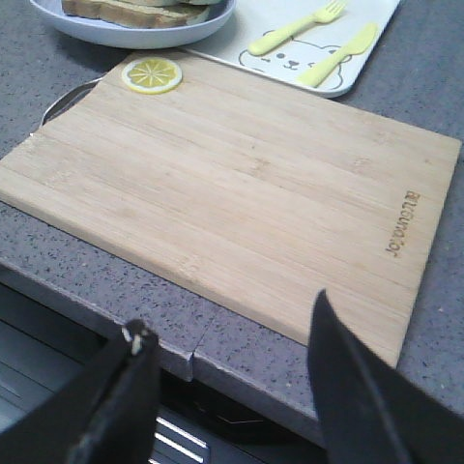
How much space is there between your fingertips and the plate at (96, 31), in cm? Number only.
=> 42.1
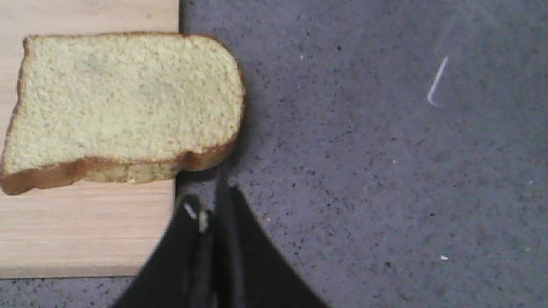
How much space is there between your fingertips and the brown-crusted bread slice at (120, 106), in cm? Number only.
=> 21.6
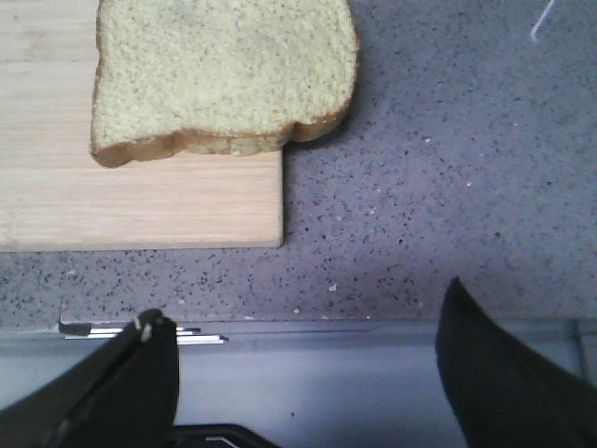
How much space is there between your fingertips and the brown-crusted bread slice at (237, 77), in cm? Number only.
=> 17.0
